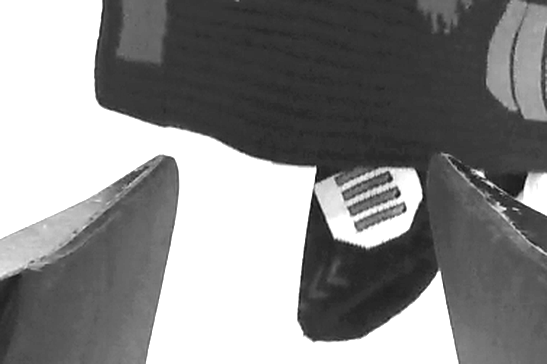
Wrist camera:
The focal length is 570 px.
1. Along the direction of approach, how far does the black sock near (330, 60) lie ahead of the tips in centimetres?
2.1 centimetres.
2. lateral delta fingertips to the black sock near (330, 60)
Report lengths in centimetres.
0.8 centimetres to the right.
